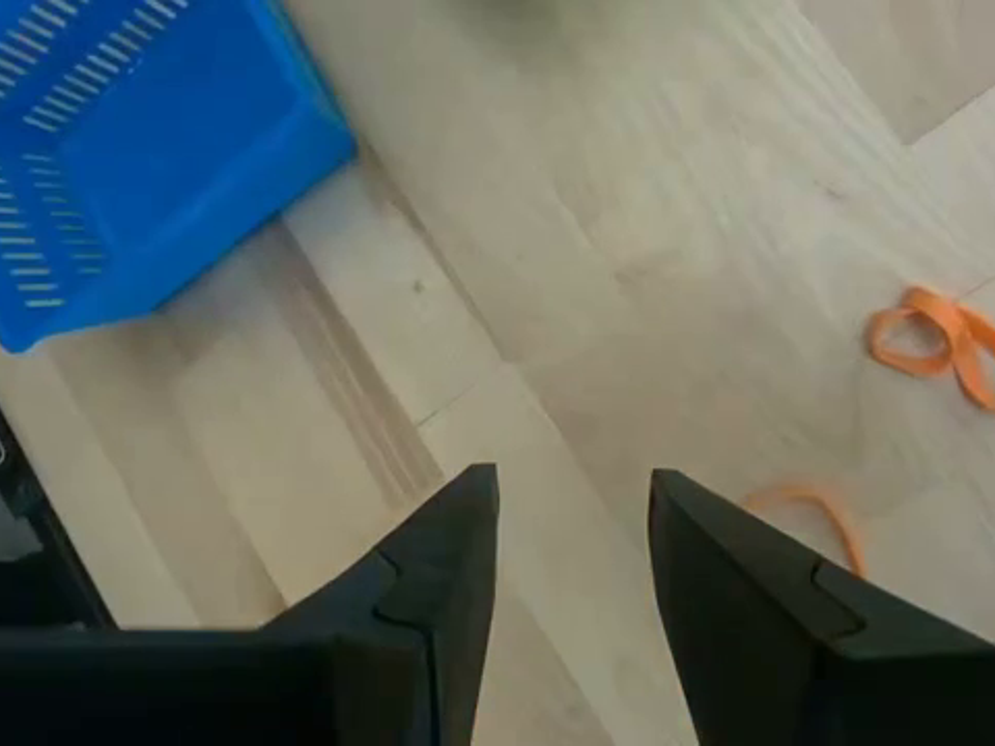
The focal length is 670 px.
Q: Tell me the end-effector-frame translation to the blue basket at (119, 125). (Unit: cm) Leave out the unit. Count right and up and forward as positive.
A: (-18.0, +5.7, +20.9)
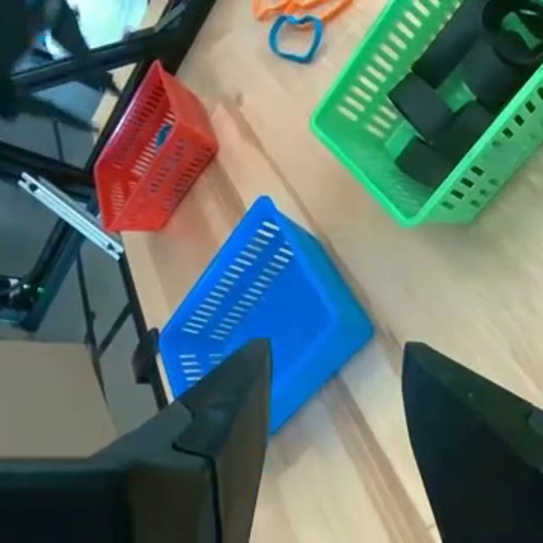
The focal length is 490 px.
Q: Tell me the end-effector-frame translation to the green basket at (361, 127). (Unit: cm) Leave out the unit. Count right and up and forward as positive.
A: (+3.1, +3.5, +22.4)
